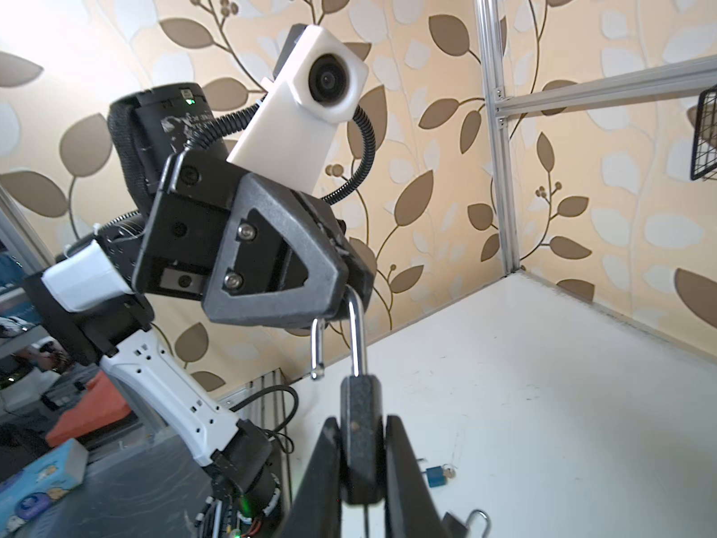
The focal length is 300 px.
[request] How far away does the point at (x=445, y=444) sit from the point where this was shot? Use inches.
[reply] 20.0in.
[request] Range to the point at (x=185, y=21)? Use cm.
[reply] 54.0cm.
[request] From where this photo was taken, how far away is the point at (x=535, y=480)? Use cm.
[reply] 42.3cm.
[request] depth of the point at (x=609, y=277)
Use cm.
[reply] 63.6cm.
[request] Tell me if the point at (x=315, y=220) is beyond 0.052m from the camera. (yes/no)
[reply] Yes.
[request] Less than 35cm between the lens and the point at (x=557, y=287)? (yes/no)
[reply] No.
